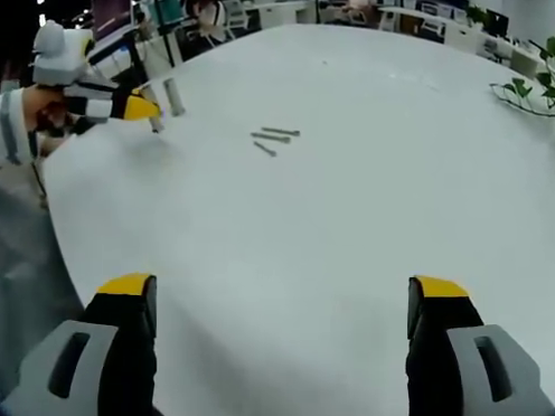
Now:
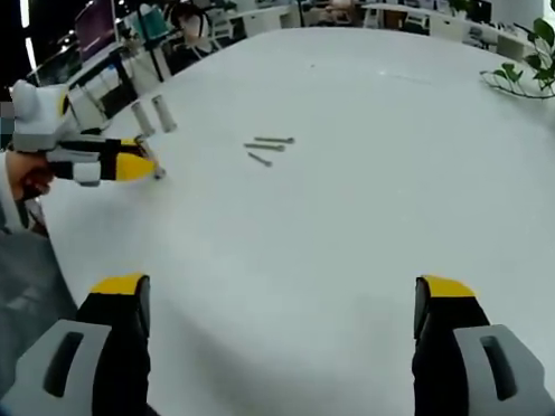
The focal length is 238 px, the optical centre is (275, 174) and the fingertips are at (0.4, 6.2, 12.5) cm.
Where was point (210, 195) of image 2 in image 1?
[214, 179]
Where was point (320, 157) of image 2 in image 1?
[325, 151]
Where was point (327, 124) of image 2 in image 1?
[334, 120]
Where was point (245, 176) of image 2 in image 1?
[249, 165]
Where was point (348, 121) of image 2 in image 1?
[355, 119]
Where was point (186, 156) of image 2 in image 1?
[193, 139]
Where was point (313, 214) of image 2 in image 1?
[314, 206]
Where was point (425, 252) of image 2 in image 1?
[421, 256]
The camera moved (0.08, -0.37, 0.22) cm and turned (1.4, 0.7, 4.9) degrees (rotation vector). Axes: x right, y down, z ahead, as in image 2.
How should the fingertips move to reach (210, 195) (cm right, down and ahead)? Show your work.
Match in image 1: (214, 179)
Lens distortion: small
Corrected for the turn = (214, 179) rotated by (-1.4, -0.7, -4.9) degrees = (212, 190)
Disparity in y = 190 - 195 = -5 px, too small to triangulate
Depth by eye ≈ 24.5 cm
Right of the camera ≈ -6.9 cm
Down from the camera ≈ 2.2 cm
From the fingertips = (right, down, depth) - fingertips = (-6.9, 2.2, 24.5) - (0.4, 6.2, 12.5) = (-7.3, -4.0, 12.0) cm
Between the fingers? no
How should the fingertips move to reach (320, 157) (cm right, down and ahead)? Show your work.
Match in image 1: (325, 151)
Lens distortion: small
Corrected for the turn = (325, 151) rotated by (-1.4, -0.7, -4.9) degrees = (320, 153)
Disparity in y = 153 - 157 = -4 px, too small to triangulate
Depth by eye ≈ 25.7 cm
Right of the camera ≈ 4.9 cm
Down from the camera ≈ -2.0 cm
From the fingertips = (right, down, depth) - fingertips = (4.9, -2.0, 25.7) - (0.4, 6.2, 12.5) = (4.5, -8.2, 13.2) cm
Between the fingers? no
